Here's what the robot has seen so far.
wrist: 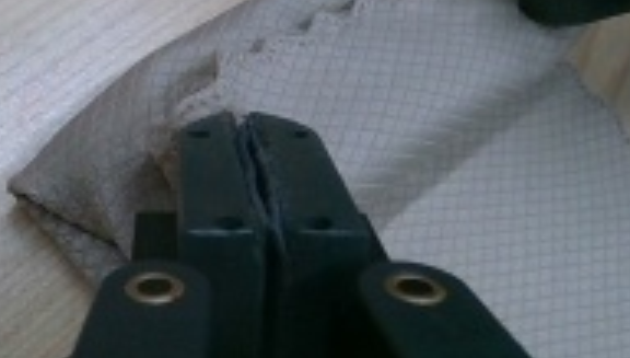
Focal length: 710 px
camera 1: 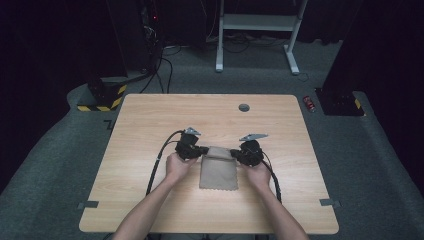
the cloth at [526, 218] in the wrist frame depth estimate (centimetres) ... 16.6
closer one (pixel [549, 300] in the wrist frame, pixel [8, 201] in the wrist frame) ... pixel [8, 201] in the wrist frame
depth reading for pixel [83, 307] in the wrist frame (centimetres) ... 11.9
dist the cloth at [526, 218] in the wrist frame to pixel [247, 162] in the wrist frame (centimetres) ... 9.0
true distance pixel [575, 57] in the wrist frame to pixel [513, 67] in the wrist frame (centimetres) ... 5.5
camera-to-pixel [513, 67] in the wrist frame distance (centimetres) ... 14.9
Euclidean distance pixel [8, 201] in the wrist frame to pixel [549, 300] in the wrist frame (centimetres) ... 10.8
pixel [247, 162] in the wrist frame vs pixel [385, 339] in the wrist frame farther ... pixel [247, 162] in the wrist frame
